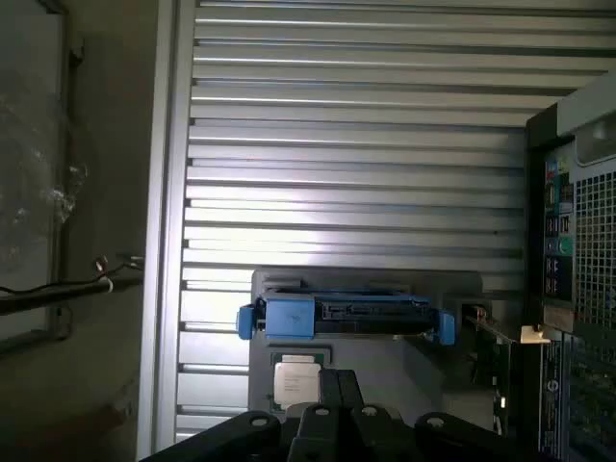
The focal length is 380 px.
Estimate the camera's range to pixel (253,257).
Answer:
0.366 meters.
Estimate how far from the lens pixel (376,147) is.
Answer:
0.369 meters.
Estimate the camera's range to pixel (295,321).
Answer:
0.202 meters.
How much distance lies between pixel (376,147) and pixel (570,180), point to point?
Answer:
0.166 meters.
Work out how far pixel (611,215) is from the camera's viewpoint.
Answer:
0.264 meters.
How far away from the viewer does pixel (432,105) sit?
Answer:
0.369 meters.
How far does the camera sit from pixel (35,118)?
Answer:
1.061 meters.
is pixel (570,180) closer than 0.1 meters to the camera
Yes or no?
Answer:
No.
